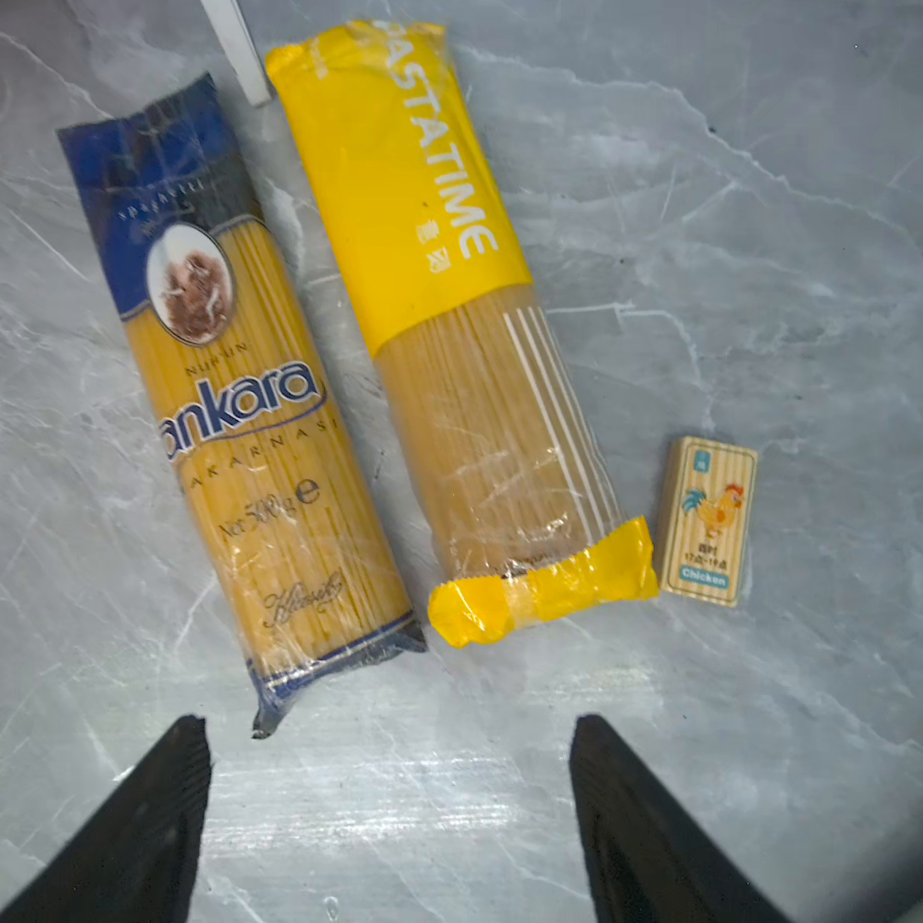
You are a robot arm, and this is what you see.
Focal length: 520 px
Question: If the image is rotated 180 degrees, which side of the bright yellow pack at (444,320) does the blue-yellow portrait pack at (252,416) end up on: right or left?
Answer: right

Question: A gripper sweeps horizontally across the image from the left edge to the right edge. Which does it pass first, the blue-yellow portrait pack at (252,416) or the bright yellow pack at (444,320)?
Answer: the blue-yellow portrait pack

